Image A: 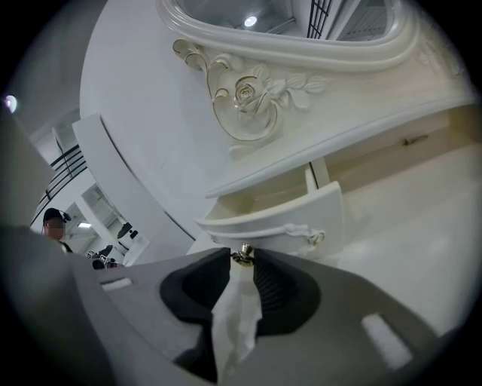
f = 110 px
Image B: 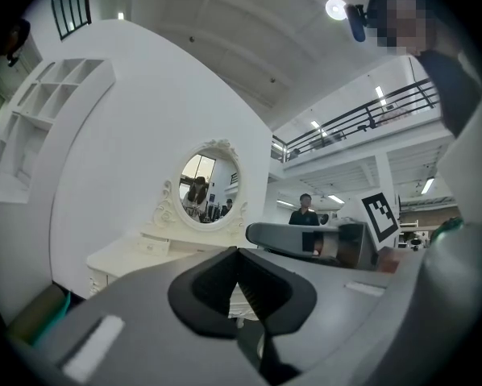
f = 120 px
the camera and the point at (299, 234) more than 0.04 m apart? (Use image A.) yes
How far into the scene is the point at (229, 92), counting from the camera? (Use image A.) 0.177 m
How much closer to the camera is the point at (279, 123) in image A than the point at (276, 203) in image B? 4.315 m
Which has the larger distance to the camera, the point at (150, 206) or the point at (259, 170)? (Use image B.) the point at (259, 170)
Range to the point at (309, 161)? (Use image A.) 0.089 m
